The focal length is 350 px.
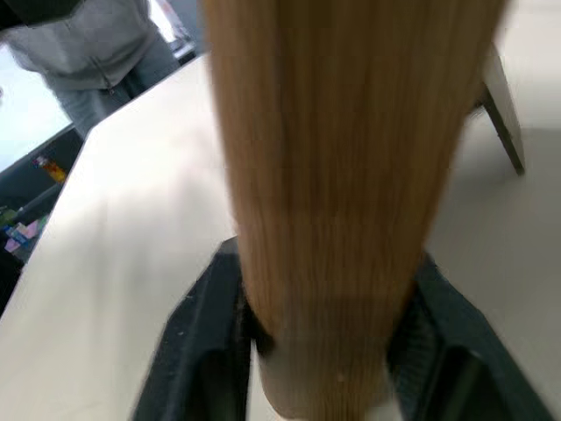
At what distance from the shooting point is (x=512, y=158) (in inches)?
4.73

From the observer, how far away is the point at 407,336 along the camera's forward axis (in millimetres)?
63

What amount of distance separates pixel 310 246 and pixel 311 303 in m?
0.01

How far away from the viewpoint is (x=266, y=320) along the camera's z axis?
0.210 ft

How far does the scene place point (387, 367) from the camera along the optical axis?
0.238 ft

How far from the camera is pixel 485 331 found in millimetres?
59

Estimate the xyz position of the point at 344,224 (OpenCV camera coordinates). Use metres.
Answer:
(0.010, 0.002, 0.051)

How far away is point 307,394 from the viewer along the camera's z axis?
0.08m

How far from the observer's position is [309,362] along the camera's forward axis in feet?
0.23

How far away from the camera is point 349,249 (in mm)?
53

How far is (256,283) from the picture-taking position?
0.197ft

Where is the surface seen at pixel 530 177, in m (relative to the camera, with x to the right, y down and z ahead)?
(0.090, -0.011, 0.120)

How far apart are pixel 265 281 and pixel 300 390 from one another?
0.116 ft

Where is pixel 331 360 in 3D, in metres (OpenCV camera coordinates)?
(0.011, 0.030, 0.068)

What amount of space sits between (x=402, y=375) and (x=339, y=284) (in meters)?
0.03
